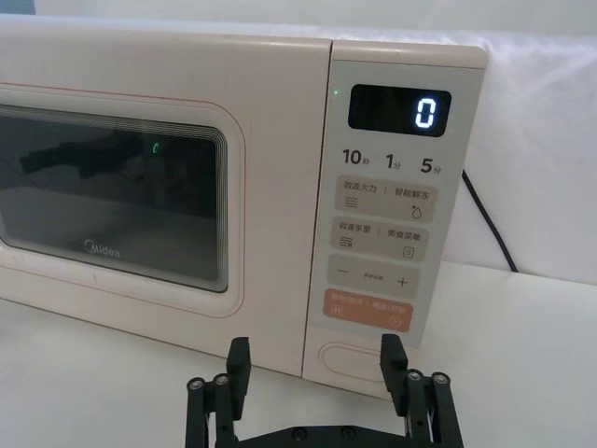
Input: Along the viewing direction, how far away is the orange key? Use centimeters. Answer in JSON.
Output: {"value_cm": 24.8}
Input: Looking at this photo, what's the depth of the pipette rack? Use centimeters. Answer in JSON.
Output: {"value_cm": null}
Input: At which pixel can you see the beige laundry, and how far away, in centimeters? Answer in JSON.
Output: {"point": null, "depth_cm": null}
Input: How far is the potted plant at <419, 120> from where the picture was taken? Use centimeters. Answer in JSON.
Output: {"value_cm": null}
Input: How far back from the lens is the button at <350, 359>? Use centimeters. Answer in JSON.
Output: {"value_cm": 26.7}
